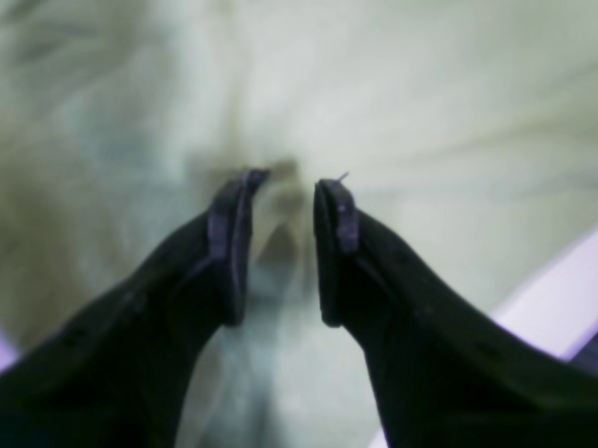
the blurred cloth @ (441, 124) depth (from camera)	164 mm
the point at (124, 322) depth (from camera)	62 mm
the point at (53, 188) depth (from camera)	121 mm
